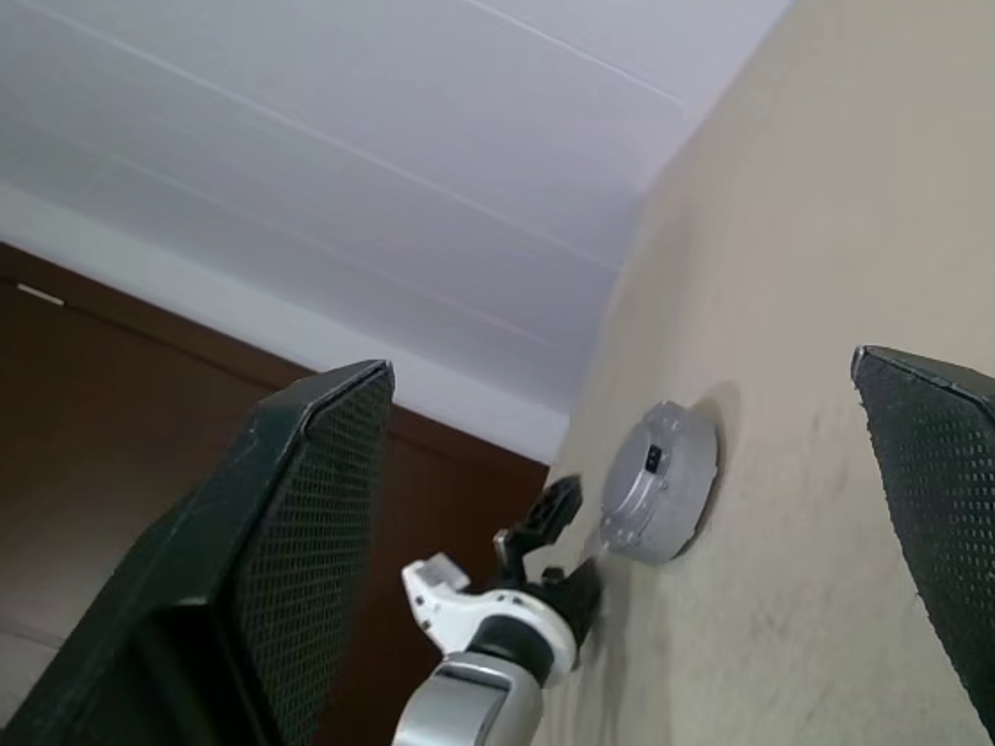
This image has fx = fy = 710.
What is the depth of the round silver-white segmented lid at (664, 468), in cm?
38.4
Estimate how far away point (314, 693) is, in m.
0.074
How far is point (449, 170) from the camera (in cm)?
92.5
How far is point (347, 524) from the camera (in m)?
0.083
